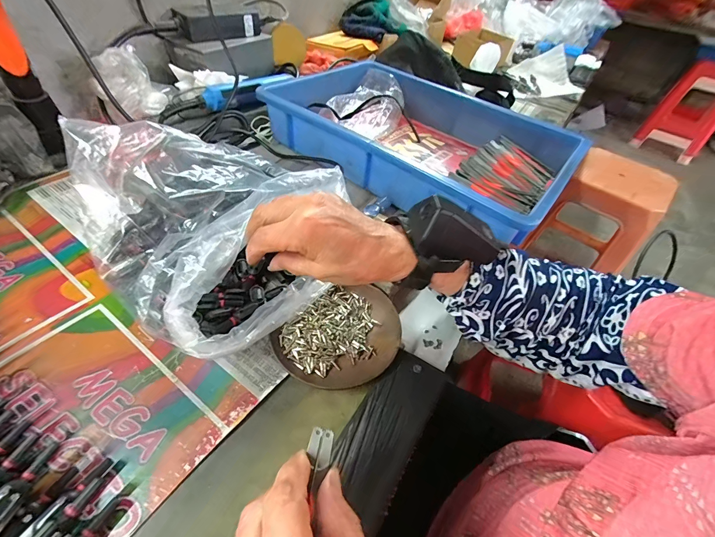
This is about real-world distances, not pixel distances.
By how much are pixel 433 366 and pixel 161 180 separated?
311 mm

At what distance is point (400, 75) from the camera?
605 mm

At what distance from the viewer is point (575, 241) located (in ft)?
4.71

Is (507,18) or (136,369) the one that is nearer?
(136,369)

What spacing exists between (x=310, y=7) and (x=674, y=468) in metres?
0.96

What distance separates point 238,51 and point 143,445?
2.159ft

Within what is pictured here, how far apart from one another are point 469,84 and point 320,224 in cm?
72.8

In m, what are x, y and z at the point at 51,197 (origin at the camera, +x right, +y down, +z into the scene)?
(-0.366, -0.085, 0.388)

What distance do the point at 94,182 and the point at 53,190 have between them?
13.3cm

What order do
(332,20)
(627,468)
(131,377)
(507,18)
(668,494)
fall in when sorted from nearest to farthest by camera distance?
(668,494) → (627,468) → (131,377) → (332,20) → (507,18)

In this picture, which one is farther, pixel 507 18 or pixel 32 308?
pixel 507 18

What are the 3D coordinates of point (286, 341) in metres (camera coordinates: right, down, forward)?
(-0.062, 0.063, 0.279)

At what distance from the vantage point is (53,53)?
0.43 m

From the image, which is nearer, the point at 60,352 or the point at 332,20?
the point at 60,352

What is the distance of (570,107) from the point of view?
81.9 centimetres

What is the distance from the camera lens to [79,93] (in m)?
0.47

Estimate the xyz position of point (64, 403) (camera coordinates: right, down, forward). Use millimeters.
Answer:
(-218, 100, 241)

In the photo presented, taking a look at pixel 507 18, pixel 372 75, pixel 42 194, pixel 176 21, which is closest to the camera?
pixel 42 194

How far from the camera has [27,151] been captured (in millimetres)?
400

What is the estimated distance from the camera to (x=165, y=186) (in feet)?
1.03

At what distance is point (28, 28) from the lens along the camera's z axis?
0.41 meters

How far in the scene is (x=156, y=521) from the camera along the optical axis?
0.658ft

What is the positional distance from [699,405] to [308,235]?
0.27 meters
